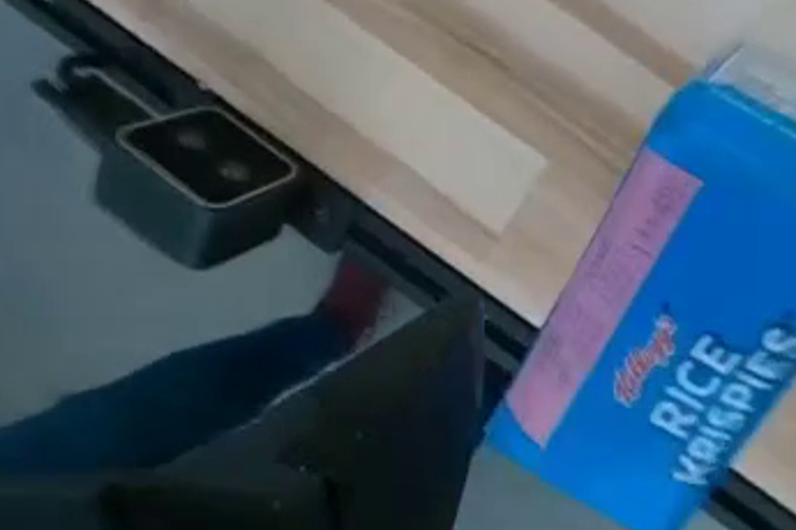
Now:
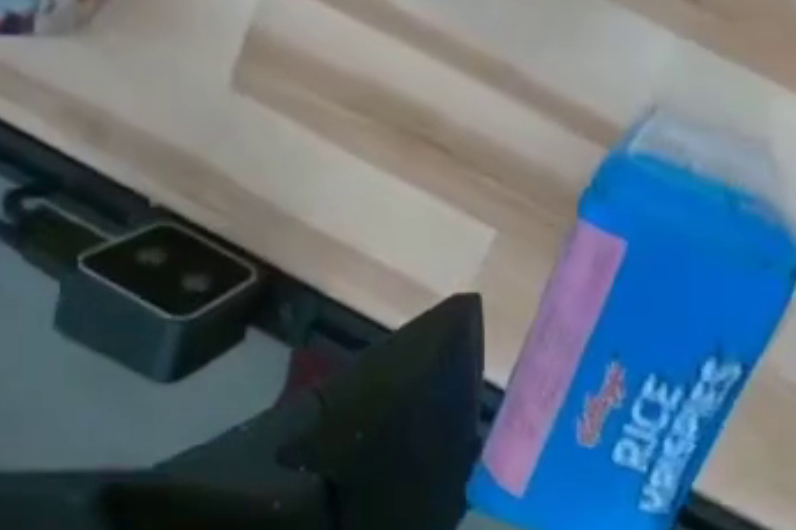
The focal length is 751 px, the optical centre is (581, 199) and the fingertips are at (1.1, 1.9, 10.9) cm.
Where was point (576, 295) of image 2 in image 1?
[633, 234]
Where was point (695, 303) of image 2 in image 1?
[766, 262]
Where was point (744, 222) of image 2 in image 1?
out of view
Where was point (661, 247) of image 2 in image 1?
[737, 193]
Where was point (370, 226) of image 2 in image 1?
[414, 137]
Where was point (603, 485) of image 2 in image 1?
[637, 447]
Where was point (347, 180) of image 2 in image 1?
[395, 85]
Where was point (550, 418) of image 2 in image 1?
[586, 367]
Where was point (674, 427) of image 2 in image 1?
[724, 395]
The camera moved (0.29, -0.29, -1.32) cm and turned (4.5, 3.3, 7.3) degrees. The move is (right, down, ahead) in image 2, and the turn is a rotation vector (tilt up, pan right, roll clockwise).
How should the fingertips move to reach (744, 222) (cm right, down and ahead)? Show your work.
Match in image 1: out of view, so can't triangulate
Estimated depth ≈ 12.9 cm
Right of the camera = (x - centre x) × depth / focal length = (744 - 581) × 12.9 / 751 = 2.8 cm
Down from the camera = (y - centre y) × depth / focal length = (222 - 199) × 12.9 / 751 = 0.4 cm
Offset = (right, down, depth) - fingertips = (2.8, 0.4, 12.9) - (1.1, 1.9, 10.9) = (1.7, -1.5, 2.0) cm
If I closed now, would that point be between the fingertips? no
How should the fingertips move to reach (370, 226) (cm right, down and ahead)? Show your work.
Match in image 1: (414, 137)
Lens distortion: small
With the camera's turn undone = (414, 137) rotated by (-4.5, -3.3, -7.3) degrees = (366, 220)
Disparity in y = 220 - 226 = -6 px, too small to triangulate
Estimated depth ≈ 27.1 cm
Right of the camera = (x - centre x) × depth / focal length = (370 - 581) × 27.1 / 751 = -7.6 cm
Down from the camera = (y - centre y) × depth / focal length = (226 - 199) × 27.1 / 751 = 1.0 cm
Offset = (right, down, depth) - fingertips = (-7.6, 1.0, 27.1) - (1.1, 1.9, 10.9) = (-8.7, -0.9, 16.2) cm
If I closed now, would that point be between the fingertips? no
